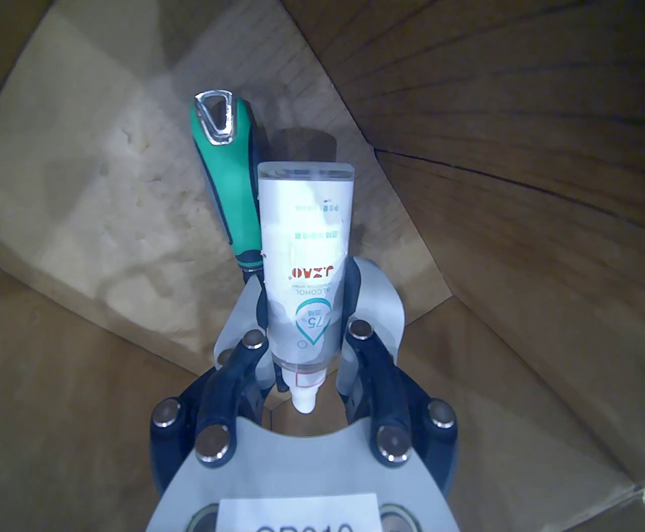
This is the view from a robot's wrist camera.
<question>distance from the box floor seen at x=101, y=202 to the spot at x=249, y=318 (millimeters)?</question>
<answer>Approx. 122 millimeters</answer>
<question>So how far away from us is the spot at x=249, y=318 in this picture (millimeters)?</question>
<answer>Approx. 99 millimeters</answer>
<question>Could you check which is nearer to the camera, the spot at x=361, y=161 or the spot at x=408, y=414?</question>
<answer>The spot at x=408, y=414</answer>
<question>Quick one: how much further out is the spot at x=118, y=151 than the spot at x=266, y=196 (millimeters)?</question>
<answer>Approx. 29 millimeters</answer>
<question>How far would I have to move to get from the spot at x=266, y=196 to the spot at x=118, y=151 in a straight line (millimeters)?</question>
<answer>Approx. 99 millimeters</answer>
